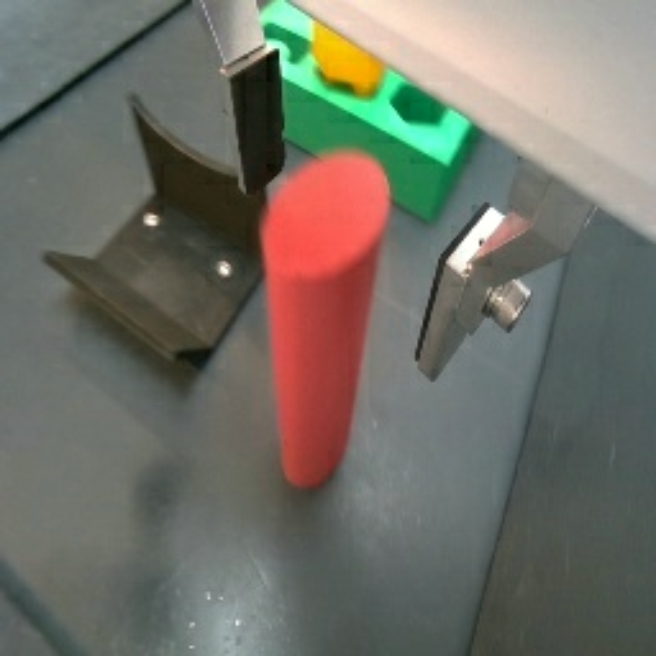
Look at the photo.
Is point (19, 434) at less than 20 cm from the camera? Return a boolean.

false

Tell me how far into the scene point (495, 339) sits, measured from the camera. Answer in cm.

30.1 cm

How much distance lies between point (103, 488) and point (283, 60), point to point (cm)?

30.3 cm

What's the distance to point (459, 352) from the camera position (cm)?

29.5 cm

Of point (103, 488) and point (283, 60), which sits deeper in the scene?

point (283, 60)

